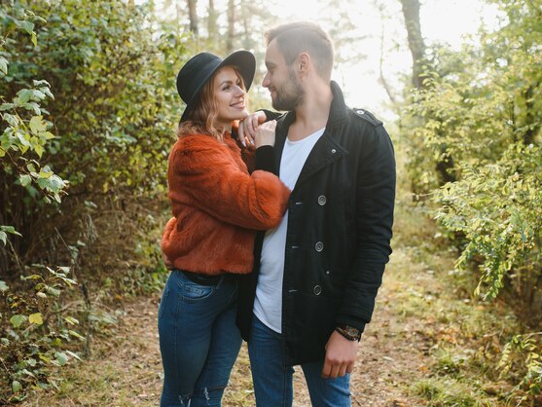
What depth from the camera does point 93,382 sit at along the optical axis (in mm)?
3798

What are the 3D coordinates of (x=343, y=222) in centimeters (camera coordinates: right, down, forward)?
(29, 8, 191)

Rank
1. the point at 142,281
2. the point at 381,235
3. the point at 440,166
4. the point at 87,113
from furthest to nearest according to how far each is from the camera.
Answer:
the point at 440,166, the point at 142,281, the point at 87,113, the point at 381,235

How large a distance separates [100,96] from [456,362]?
4339mm

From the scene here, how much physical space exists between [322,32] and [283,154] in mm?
541

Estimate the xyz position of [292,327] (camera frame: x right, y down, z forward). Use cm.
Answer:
(9, 50, 193)

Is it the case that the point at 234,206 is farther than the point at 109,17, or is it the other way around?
the point at 109,17

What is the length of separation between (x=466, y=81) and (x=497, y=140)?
78 cm

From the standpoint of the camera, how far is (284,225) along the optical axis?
202cm

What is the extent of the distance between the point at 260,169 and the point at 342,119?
0.40 metres

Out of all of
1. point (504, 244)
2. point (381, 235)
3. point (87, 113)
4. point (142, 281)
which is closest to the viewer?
point (381, 235)

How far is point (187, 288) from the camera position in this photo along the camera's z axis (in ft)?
7.12

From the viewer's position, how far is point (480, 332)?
211 inches

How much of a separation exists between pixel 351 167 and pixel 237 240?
595mm

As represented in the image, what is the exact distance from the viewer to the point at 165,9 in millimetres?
14934

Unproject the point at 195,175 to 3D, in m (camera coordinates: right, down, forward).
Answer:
(-0.33, -0.12, 2.06)

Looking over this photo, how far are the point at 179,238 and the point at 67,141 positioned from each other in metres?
3.06

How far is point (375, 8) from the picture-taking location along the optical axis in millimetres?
12521

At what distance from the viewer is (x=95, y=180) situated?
5.12 metres

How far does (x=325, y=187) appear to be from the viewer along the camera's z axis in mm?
1924

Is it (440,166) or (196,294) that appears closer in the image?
(196,294)

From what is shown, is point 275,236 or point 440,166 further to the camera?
point 440,166

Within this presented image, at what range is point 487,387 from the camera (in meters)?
4.18
